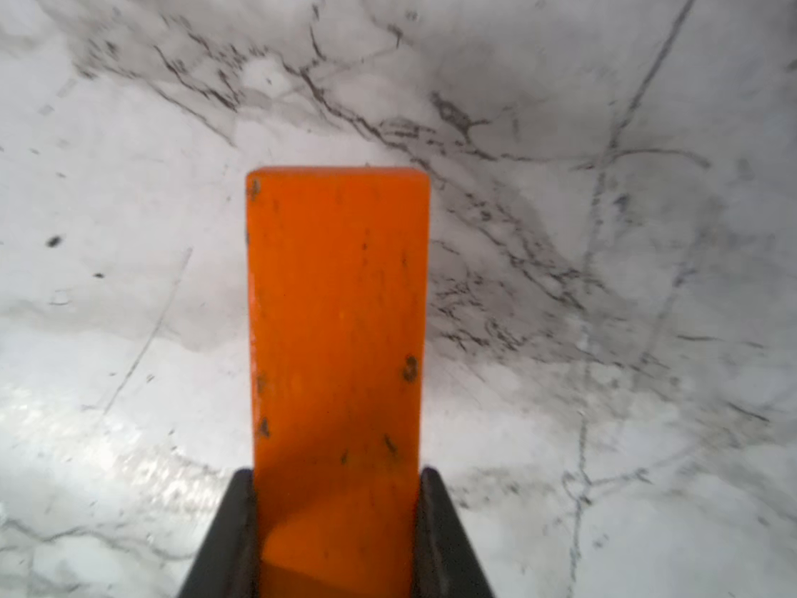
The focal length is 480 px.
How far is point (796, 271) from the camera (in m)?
0.133
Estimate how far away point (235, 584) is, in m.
0.072
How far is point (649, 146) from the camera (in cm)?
13.0
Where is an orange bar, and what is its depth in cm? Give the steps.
Pixel: (335, 221)
Edges: (253, 420), (419, 420)
Size in pixels = 419 − 253 = 166 px
Actual size ≈ 2.7 cm
Distance = focal length × actual size ÷ size in pixels = 480 × 2.7 ÷ 166 = 7.8 cm
